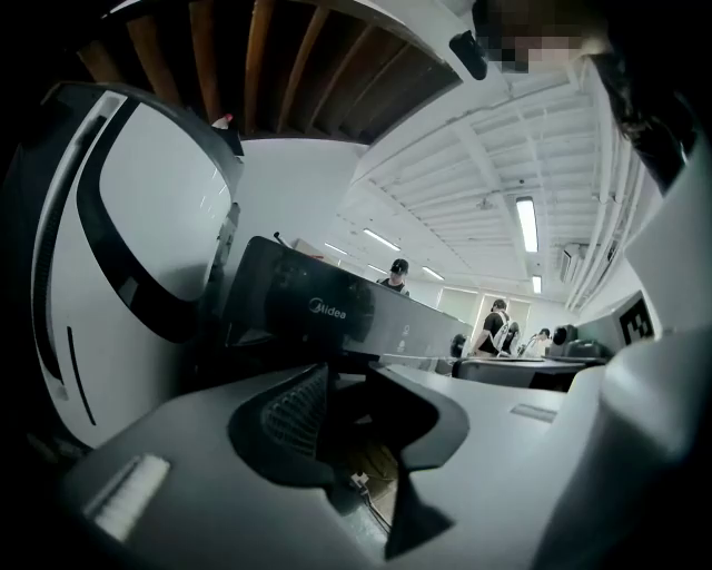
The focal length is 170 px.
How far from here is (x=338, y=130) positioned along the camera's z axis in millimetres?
1447

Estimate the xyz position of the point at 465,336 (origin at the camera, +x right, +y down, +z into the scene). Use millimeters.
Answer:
(304, 141, 388)

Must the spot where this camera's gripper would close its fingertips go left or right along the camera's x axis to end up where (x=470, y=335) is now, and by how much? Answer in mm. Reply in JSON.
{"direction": "right", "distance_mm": 327}

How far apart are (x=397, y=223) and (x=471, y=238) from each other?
1.67 metres

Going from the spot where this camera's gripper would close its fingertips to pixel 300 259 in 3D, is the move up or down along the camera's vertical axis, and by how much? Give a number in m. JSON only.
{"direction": "up", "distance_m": 0.079}

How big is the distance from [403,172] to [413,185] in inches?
12.39

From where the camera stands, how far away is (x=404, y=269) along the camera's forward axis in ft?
6.28

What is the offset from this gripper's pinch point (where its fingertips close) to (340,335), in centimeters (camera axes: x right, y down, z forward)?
(-2.1, 0.9, 8.7)

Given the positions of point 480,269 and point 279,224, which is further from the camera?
point 480,269

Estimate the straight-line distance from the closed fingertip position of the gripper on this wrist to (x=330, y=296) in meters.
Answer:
0.09

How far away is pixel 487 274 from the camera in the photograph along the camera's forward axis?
4.43 metres

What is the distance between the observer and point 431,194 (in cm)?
240.2

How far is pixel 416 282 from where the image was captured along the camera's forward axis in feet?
23.19

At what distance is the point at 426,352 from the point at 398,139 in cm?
194.7

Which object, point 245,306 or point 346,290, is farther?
point 346,290

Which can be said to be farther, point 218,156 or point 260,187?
point 260,187

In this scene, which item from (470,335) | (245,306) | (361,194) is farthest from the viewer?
(361,194)

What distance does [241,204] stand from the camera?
1.25m

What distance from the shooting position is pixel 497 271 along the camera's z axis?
391.8 cm

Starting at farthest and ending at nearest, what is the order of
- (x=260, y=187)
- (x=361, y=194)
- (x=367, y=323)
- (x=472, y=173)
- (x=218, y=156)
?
(x=361, y=194) > (x=472, y=173) > (x=260, y=187) > (x=218, y=156) > (x=367, y=323)

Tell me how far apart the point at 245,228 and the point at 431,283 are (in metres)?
7.05

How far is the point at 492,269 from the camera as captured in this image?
13.142 feet

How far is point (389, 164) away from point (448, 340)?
217.4cm

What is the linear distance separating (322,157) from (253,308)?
1.93 meters

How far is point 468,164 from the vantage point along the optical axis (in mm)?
1540

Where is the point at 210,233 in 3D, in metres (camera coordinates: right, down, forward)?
(-0.345, -0.124, 0.334)

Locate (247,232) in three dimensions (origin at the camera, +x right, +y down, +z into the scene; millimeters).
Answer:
(-924, -461, 1327)
